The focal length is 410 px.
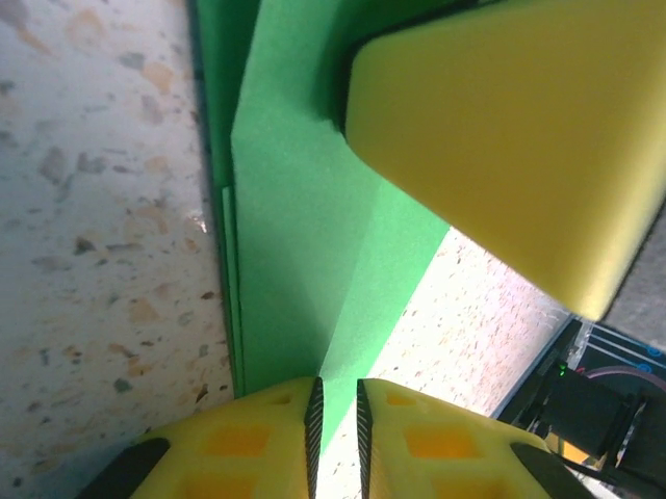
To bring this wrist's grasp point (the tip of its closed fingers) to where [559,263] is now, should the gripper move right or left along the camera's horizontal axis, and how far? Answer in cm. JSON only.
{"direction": "right", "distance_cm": 2.3}

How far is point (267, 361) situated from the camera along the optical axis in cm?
7.9

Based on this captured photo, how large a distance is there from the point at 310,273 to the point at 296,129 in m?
0.028

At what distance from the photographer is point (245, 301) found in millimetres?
68

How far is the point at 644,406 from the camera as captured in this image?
33.0 cm

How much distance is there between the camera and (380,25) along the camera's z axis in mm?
62

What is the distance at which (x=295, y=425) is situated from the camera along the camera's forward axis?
6.7 cm

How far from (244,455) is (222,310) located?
22mm

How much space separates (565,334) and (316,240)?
1.421 ft

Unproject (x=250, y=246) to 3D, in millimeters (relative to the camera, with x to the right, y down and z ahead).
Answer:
(-13, 0, 64)

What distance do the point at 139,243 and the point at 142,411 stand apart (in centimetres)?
2.8

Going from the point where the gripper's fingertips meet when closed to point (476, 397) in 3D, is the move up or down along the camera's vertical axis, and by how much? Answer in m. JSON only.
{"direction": "down", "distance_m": 0.052}

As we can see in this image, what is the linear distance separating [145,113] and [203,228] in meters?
0.018

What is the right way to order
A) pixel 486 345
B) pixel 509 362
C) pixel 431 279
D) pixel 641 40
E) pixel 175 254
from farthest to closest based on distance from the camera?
1. pixel 509 362
2. pixel 486 345
3. pixel 431 279
4. pixel 175 254
5. pixel 641 40

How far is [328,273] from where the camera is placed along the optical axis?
0.269 feet

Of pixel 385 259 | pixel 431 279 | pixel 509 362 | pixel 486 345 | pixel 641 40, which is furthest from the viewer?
pixel 509 362

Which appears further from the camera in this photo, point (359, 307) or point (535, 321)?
point (535, 321)

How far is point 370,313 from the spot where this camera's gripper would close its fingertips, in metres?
0.022

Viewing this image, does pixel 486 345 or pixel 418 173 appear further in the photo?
pixel 486 345

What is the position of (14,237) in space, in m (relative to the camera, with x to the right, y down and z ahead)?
(-0.033, -0.001, 0.042)

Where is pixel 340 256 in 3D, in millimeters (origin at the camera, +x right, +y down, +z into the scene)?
(2, 1, 82)

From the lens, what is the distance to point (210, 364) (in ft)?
0.229

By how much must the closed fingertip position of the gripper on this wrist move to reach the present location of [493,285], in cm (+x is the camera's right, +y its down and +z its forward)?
(6.9, -1.8, 8.3)

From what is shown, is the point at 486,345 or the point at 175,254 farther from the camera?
the point at 486,345

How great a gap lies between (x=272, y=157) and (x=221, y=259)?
0.018m

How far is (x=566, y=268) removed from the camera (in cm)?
4.3

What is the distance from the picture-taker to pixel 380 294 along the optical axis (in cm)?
10.2
